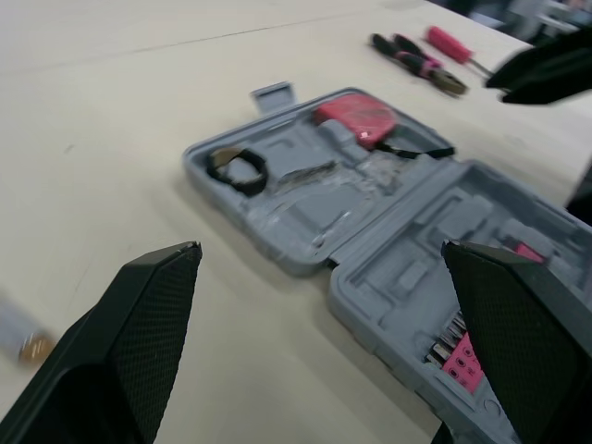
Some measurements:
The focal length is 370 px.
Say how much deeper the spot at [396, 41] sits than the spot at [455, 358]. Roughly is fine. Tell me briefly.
Around 0.34 metres, I think.
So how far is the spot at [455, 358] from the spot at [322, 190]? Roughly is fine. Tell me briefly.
roughly 0.13 metres
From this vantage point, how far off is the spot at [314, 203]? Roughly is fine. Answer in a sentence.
Its depth is about 0.25 metres.
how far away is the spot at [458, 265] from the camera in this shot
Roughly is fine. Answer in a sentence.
The camera is 0.10 metres from the spot at [458, 265].
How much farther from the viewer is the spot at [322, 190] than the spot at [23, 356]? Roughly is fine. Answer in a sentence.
It's 0.10 metres deeper.
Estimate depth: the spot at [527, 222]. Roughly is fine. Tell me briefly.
Approximately 0.28 metres.
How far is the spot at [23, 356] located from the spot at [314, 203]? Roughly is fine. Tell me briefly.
0.17 metres
